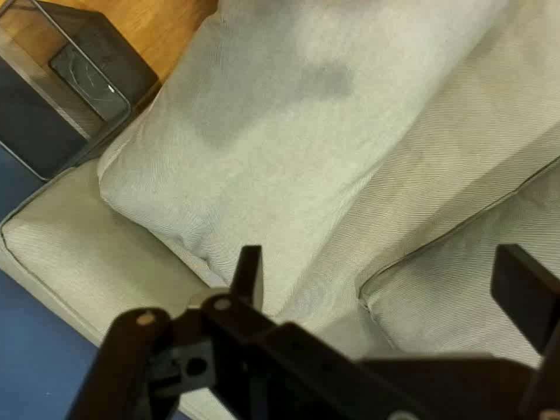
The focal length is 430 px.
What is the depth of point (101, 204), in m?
0.69
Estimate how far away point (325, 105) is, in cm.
51.6
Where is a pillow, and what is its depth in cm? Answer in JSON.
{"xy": [303, 83], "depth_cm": 50.8}
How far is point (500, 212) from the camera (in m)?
0.84
